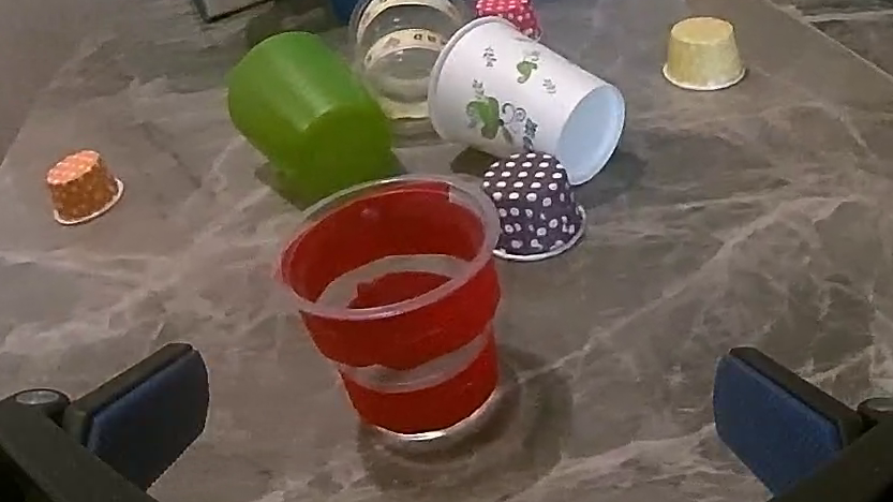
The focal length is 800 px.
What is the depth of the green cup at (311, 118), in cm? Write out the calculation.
True size ≈ 6.6 cm
Endpoints: (260, 154), (363, 82)
Size in the image = √((363 - 260)² + (154 - 82)²) = 126 px
Distance from the camera = focal length × true size / size in the image = 800 × 6.6 / 126 = 41.9 cm
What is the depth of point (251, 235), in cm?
40.2
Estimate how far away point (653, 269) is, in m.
0.325
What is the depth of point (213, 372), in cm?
31.9
